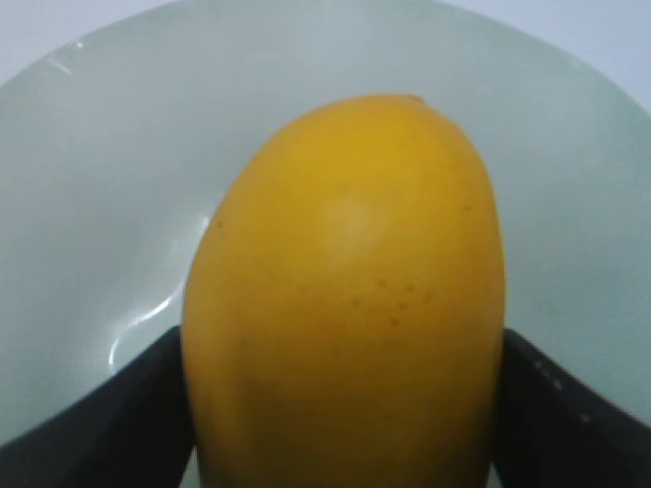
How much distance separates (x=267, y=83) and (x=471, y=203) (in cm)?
8.2

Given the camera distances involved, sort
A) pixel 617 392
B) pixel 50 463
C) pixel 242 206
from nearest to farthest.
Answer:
pixel 50 463, pixel 242 206, pixel 617 392

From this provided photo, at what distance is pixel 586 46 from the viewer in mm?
195

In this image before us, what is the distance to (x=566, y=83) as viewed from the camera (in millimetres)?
129

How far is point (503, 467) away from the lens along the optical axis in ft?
0.354

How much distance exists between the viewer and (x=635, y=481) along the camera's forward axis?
0.213 ft

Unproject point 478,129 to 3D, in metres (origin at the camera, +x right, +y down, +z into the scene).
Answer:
(0.041, -0.031, 0.138)

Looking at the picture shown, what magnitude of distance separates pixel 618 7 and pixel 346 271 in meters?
0.190

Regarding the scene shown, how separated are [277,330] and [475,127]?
3.41 inches

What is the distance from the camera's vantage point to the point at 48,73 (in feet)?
0.428

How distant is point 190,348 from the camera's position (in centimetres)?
9.6

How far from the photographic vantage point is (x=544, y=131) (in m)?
0.132

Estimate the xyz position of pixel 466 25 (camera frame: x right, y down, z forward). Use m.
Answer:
(0.036, -0.056, 0.133)

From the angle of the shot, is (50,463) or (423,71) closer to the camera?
(50,463)

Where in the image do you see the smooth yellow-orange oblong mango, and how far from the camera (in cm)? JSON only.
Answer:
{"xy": [345, 297], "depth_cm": 7.9}

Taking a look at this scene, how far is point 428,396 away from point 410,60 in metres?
0.092

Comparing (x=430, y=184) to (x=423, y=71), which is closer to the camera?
(x=430, y=184)

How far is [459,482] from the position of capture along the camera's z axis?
0.092 m
